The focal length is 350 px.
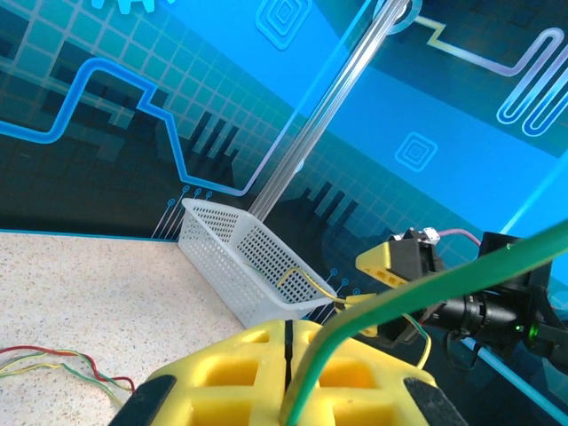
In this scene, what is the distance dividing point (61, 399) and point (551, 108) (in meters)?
0.90

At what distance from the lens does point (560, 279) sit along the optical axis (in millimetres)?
633

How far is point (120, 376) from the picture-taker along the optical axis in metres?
0.42

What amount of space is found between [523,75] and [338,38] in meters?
0.40

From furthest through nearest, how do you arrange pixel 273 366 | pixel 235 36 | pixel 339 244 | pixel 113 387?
pixel 339 244, pixel 235 36, pixel 113 387, pixel 273 366

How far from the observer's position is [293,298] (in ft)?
2.72

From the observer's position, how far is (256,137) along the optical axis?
81.7 cm

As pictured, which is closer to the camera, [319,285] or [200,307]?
[200,307]

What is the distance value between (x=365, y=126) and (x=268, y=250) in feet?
1.30

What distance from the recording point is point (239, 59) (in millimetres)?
653

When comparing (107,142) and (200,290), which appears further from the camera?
(200,290)

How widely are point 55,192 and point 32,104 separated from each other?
0.15 metres

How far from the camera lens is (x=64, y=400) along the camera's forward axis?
0.35 meters

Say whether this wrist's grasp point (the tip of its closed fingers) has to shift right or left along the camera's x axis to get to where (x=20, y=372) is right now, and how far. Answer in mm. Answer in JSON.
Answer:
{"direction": "left", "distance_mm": 273}

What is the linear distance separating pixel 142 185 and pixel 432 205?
611 millimetres

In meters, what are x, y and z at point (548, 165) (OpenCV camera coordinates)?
(0.510, -0.091, 0.658)

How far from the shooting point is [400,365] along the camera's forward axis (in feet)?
0.22

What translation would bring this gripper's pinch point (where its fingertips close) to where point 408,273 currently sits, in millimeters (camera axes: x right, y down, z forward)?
(122, 27, 249)

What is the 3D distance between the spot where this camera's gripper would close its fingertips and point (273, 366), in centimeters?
2.7

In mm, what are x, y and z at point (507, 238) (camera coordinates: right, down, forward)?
(248, 29, 380)

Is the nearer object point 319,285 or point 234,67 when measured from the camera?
point 234,67

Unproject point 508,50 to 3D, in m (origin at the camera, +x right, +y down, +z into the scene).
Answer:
(0.468, -0.338, 0.711)

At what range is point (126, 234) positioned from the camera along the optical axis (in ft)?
2.34

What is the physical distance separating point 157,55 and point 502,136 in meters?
0.68

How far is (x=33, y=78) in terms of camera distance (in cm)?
44.6

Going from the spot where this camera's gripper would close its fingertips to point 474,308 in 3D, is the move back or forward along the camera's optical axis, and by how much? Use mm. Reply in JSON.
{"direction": "forward", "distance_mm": 284}

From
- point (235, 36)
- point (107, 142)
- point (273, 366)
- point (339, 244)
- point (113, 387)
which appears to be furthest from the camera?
point (339, 244)
